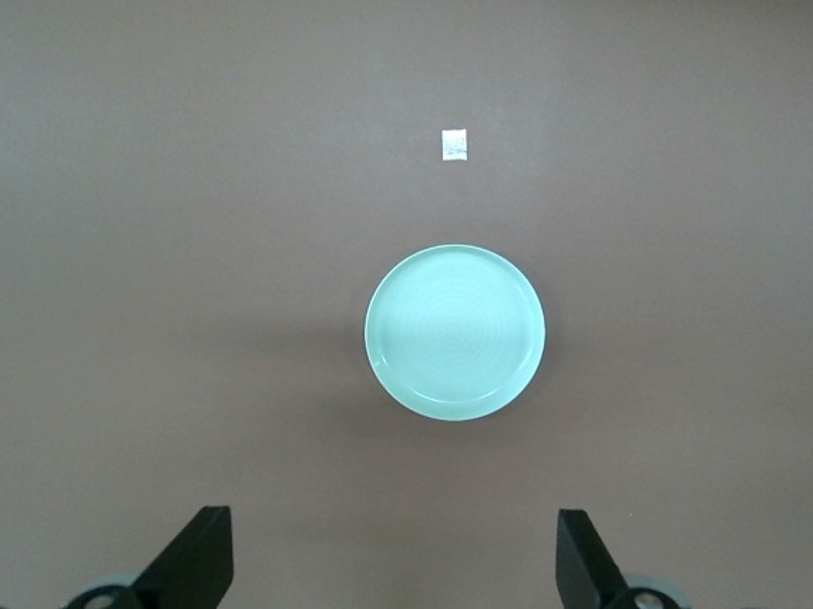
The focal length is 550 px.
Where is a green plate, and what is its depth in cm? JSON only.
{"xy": [453, 327], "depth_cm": 58.1}
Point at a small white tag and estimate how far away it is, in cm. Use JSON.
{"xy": [453, 137], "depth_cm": 54.9}
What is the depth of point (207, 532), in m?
0.133
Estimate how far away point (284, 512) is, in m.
0.617
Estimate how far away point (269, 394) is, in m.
0.594
